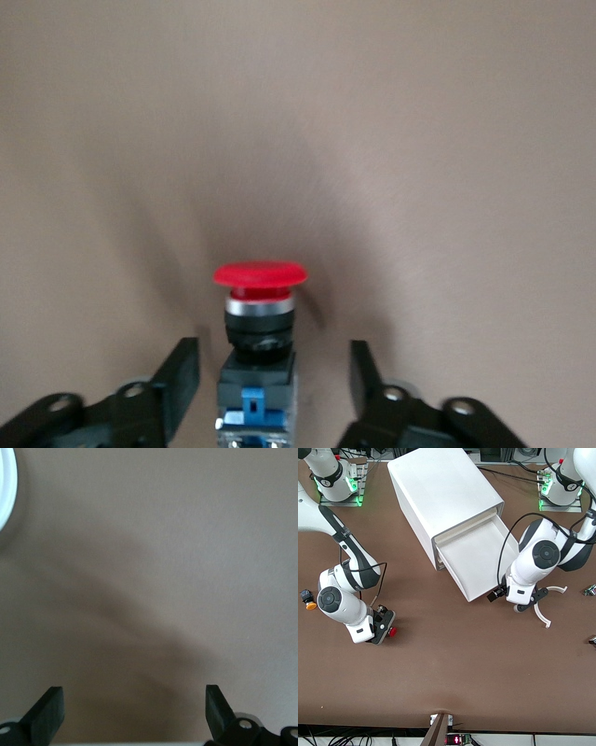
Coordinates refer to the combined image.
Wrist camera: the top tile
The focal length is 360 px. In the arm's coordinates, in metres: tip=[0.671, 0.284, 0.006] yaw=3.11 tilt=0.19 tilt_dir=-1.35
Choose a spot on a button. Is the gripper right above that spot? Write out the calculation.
Button: pixel (261, 276)
Spot straight below the gripper: (276, 356)
Offset right in the picture ~ -0.003 m
Offset up in the picture ~ 0.038 m
Picture right, in the arm's axes = (cos(yaw), sin(yaw)) = (cos(3.11), sin(3.11)) = (-1.000, 0.032)
Picture up, in the arm's axes = (-sin(yaw), cos(yaw)) = (-0.032, -1.000)
Move = offset right * picture right + offset up * picture up = -0.003 * (-1.000, 0.032) + 0.038 * (-0.032, -1.000) = (0.002, -0.038) m
Goal = tip + move = (0.671, 0.284) + (0.002, -0.038) = (0.673, 0.246) m
Distance to move = sqrt(0.002**2 + (-0.038)**2) = 0.038 m
Lined up (within 0.02 m)? 0.038 >= 0.02, so no
